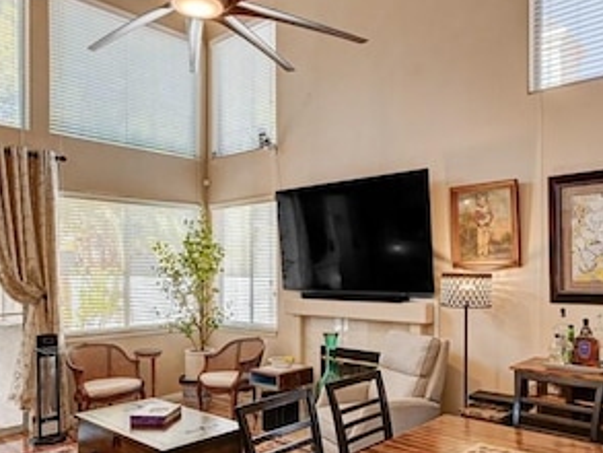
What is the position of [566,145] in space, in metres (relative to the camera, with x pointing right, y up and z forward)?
(1.84, 0.55, 3.70)

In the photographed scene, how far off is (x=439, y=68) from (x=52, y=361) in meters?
4.28

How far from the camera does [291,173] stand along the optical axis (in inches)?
224

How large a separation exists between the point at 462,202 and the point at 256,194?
8.32 feet

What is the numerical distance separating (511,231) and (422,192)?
80 centimetres

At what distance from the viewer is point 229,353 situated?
563cm

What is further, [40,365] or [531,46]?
[40,365]

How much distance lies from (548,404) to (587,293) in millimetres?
1369

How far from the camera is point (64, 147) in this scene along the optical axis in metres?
5.55

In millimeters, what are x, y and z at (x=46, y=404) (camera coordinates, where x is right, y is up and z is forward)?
(-2313, -1643, 4933)

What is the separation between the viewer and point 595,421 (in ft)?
7.43

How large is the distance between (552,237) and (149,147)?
438 cm

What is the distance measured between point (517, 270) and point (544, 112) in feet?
3.76

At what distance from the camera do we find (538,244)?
380cm

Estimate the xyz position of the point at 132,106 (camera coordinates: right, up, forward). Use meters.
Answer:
(-1.82, 1.29, 6.13)

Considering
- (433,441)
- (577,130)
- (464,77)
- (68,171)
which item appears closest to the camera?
(433,441)

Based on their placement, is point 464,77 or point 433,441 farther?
point 464,77

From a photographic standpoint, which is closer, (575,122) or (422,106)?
(575,122)

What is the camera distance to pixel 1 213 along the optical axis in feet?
16.3

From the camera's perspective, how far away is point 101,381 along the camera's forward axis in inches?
197

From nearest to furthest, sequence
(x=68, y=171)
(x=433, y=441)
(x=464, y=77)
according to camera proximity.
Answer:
(x=433, y=441) → (x=464, y=77) → (x=68, y=171)

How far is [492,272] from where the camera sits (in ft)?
13.1

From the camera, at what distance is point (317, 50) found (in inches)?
216
